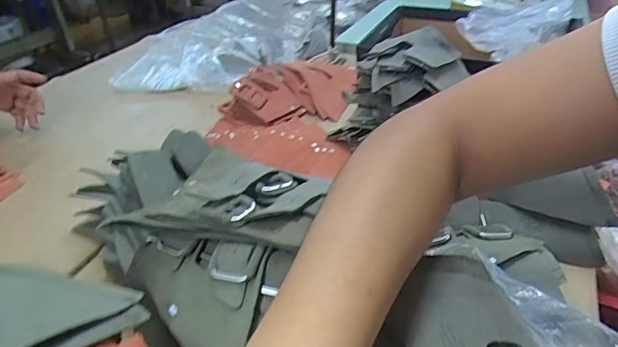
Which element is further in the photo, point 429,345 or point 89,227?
point 89,227

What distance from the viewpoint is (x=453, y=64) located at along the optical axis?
1.940 ft

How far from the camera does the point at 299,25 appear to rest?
3.892 ft

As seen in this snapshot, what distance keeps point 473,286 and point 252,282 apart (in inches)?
6.74

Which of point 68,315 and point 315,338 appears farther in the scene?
point 68,315

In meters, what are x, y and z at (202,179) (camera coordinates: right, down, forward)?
(-0.110, 0.006, 0.451)

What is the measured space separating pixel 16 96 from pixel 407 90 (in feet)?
2.10

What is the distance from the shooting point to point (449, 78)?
23.33 inches

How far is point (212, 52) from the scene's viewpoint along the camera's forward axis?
3.056 feet

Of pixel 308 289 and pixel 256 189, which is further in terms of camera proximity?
pixel 256 189

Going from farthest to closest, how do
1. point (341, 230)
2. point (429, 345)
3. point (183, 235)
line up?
point (183, 235) → point (429, 345) → point (341, 230)

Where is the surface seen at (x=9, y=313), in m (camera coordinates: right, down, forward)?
(-0.192, 0.090, 0.282)

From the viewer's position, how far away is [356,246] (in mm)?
208

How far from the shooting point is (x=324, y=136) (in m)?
0.68

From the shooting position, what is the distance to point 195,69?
0.88 metres

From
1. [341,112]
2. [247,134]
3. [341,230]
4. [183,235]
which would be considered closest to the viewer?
[341,230]

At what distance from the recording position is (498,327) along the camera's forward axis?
25.7 centimetres

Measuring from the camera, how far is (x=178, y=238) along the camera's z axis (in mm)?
388

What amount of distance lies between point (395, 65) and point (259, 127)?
0.778 feet

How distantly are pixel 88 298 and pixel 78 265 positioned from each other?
0.769ft

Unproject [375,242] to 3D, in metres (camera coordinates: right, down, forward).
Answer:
(0.032, 0.033, 0.212)

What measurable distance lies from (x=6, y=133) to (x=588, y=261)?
0.88 meters
